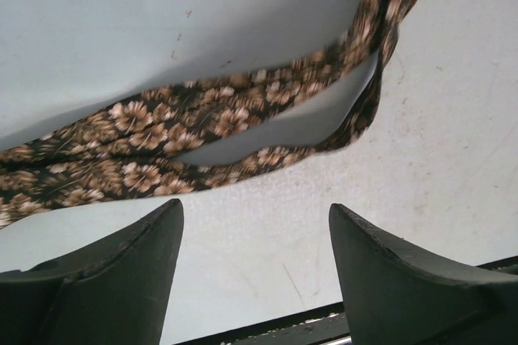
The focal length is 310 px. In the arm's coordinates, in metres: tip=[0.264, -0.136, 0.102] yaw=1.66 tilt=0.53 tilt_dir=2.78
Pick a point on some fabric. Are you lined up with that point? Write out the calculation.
Fabric: pixel (99, 161)
Where the gripper would land: (225, 148)
Error right in the image ≈ -0.086 m
Error up in the image ≈ 0.002 m
Image right, in the arm's axes = (cos(yaw), sin(yaw)) = (cos(1.66), sin(1.66)) = (-0.089, 0.996)
Image up, in the arm's axes = (-sin(yaw), cos(yaw)) = (-0.996, -0.089)
Move = error right × image right + error up × image up = -0.086 × (-0.089, 0.996) + 0.002 × (-0.996, -0.089) = (0.006, -0.086) m
New position = tip + move = (0.264, -0.136) + (0.006, -0.086) = (0.270, -0.222) m
Distance to move = √(0.006² + (-0.086)²) = 0.086 m
Lined up (within 0.02 m)? 0.086 ≥ 0.02, so no
